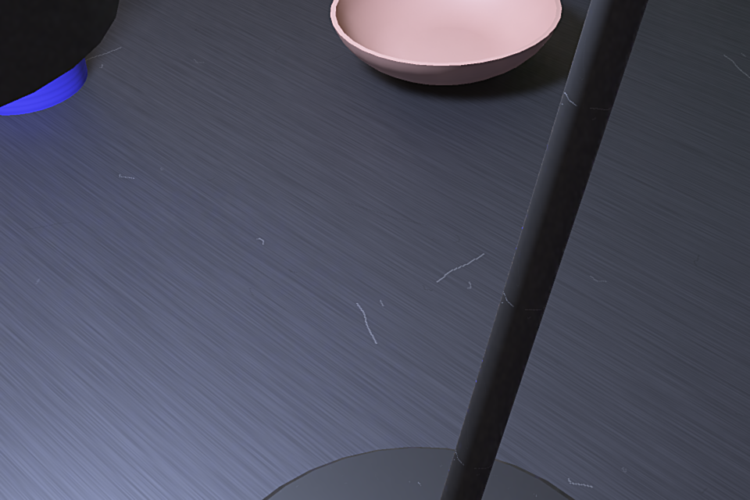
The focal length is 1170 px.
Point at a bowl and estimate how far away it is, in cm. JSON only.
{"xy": [444, 36], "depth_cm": 72.5}
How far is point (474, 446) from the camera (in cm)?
33.6
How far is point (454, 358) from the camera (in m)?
0.511
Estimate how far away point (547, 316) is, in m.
0.530
